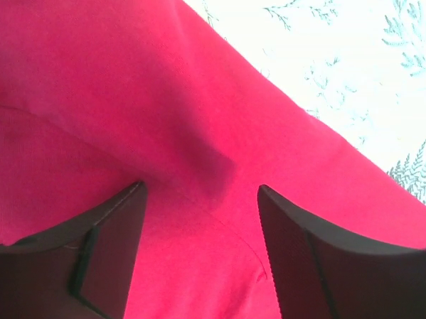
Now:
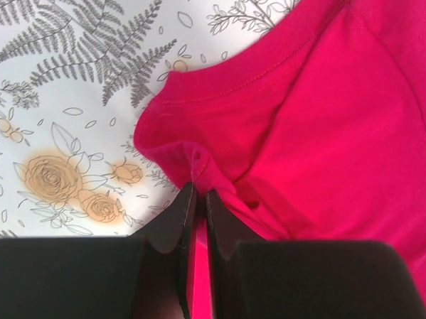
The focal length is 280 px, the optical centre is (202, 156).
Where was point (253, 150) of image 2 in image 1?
out of view
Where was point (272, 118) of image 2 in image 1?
out of view
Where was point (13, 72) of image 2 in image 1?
out of view
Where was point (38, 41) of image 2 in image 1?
out of view
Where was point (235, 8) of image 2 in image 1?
out of view
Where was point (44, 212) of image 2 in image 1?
out of view
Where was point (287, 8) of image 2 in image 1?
out of view
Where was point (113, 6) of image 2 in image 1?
out of view
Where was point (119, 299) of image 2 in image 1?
on the gripper
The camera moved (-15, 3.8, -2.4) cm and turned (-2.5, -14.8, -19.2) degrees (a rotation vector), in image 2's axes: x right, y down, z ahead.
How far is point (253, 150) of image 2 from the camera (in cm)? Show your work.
In image 1: out of view, so can't triangulate
Estimated depth ≈ 18.4 cm
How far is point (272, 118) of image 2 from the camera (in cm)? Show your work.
In image 1: out of view, so can't triangulate
Estimated depth ≈ 17.8 cm
